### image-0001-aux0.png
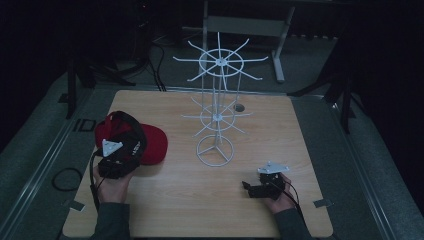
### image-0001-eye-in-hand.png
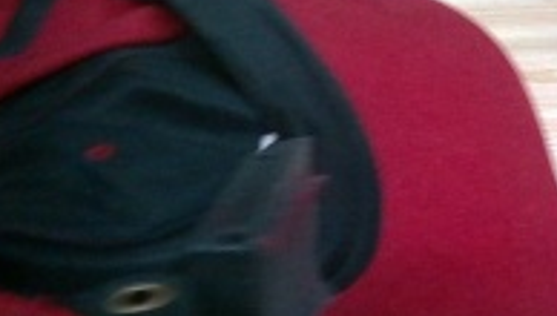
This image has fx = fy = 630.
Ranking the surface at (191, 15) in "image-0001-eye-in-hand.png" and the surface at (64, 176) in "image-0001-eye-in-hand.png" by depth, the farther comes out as the surface at (191, 15) in "image-0001-eye-in-hand.png".
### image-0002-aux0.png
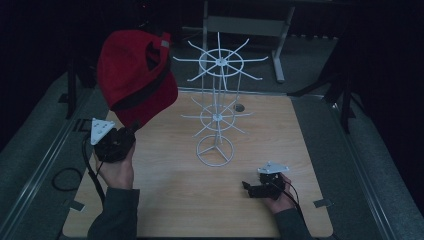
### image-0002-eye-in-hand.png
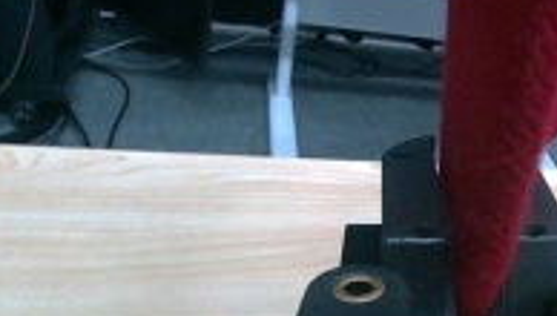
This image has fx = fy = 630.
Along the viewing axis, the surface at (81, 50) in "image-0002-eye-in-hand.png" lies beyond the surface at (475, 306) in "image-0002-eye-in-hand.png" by 1.800 metres.
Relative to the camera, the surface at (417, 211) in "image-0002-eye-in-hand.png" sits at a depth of 0.086 metres.
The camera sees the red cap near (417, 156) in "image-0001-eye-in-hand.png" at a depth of 0.222 metres.
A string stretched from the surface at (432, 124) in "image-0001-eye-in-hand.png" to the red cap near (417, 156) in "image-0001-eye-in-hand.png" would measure 0.017 metres.
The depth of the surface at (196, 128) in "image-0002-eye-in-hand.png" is 1.644 metres.
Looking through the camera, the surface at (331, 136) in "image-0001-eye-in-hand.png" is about 0.225 metres away.
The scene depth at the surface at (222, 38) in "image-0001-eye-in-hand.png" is 0.254 metres.
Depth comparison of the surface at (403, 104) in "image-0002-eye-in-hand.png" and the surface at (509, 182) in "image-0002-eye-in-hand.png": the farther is the surface at (403, 104) in "image-0002-eye-in-hand.png".
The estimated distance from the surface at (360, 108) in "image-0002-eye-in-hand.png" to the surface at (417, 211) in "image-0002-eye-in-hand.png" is 1.753 metres.
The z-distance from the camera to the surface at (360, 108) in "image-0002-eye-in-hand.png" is 1.818 metres.
